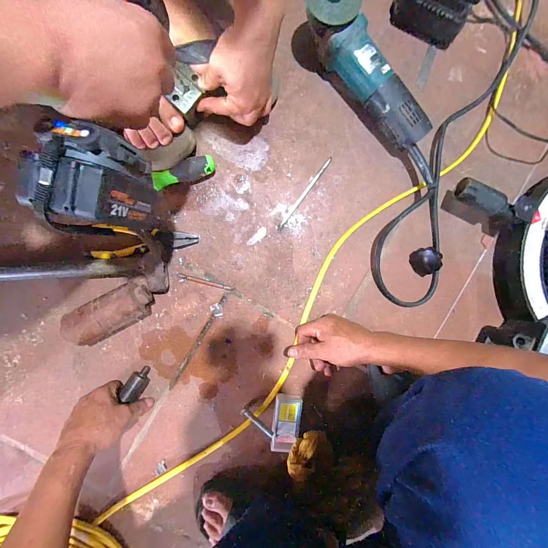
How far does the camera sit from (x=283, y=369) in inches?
19.72

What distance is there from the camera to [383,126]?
0.480 m

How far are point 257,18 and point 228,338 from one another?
0.449 m

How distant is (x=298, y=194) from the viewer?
1.640ft

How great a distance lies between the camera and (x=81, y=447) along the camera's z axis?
35.3 cm

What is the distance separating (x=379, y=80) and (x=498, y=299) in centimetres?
43.6

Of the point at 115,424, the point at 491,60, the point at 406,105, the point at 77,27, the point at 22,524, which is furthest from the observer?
the point at 491,60

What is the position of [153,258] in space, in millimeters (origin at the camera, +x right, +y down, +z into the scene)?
(-191, -25, 453)

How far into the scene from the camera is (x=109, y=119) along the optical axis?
251mm

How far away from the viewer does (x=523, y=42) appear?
0.510 meters

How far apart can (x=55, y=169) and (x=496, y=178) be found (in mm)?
664

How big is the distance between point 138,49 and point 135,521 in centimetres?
67.1

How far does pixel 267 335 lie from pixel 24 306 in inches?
15.88

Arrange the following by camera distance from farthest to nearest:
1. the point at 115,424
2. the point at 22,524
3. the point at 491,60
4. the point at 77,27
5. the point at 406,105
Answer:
the point at 491,60 → the point at 406,105 → the point at 115,424 → the point at 22,524 → the point at 77,27

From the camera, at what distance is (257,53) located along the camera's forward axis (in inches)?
14.38

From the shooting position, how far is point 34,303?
0.473 meters

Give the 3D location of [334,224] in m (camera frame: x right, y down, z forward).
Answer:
(0.107, -0.088, 0.505)

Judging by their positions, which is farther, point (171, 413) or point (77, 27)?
point (171, 413)

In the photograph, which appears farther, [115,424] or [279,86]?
[279,86]

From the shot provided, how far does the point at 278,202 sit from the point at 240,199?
0.212ft

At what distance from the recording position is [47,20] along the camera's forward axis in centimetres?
19.5

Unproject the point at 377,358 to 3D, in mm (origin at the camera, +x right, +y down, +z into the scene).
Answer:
(146, 119, 403)

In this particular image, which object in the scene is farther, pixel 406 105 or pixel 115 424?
pixel 406 105
